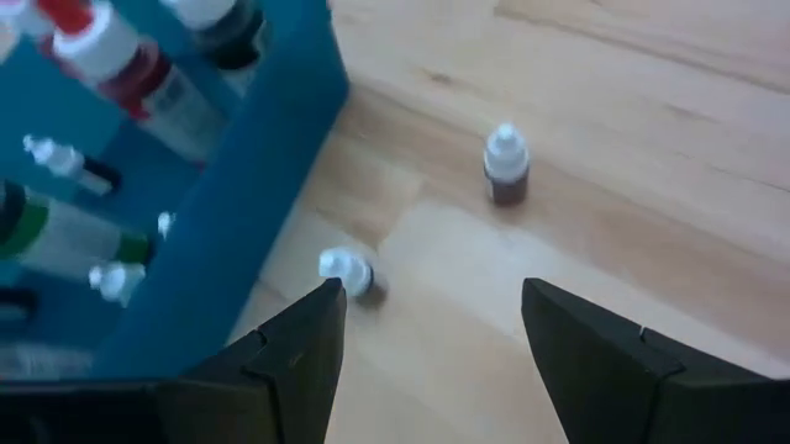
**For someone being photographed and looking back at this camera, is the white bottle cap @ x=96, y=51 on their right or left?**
right

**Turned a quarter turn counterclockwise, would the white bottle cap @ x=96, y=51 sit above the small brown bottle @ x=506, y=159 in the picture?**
no

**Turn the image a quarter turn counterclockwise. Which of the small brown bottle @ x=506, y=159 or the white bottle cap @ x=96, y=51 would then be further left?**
the white bottle cap

